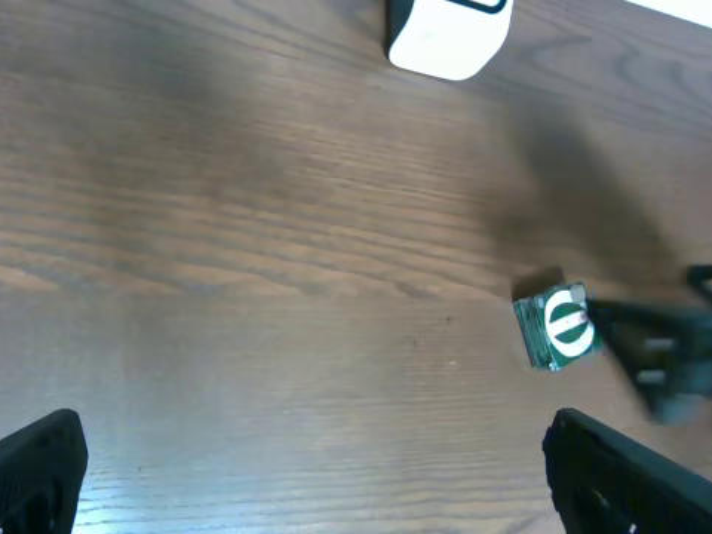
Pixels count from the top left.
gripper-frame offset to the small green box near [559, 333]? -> right by 0.209 m, down by 0.154 m and forward by 0.268 m
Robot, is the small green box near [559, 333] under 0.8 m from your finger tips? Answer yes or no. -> yes
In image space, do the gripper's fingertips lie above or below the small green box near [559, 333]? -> below
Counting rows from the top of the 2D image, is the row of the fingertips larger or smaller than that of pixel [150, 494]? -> smaller
